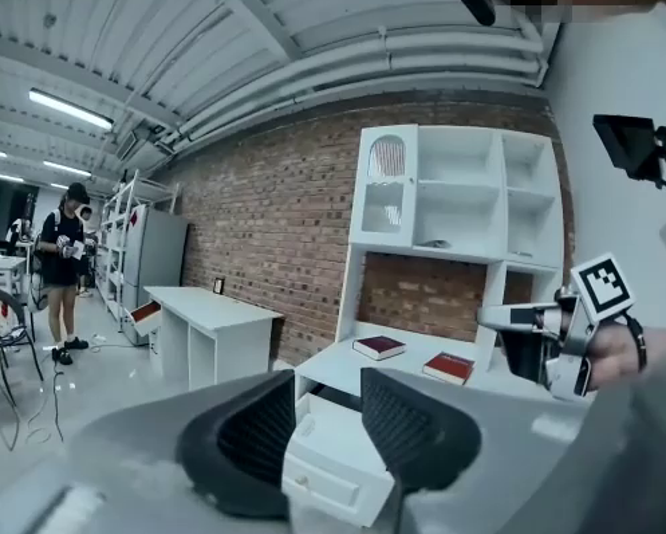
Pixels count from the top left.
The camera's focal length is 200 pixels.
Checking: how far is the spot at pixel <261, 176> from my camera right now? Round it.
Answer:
Roughly 1.65 m from the viewpoint.
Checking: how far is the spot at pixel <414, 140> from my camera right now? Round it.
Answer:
Roughly 0.87 m from the viewpoint.
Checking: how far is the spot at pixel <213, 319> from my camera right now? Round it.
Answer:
Roughly 1.02 m from the viewpoint.
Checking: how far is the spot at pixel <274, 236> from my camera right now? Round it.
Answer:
Roughly 1.54 m from the viewpoint.
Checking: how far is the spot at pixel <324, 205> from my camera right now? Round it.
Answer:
Roughly 1.39 m from the viewpoint.
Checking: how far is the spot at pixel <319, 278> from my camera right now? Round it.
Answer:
Roughly 1.37 m from the viewpoint.
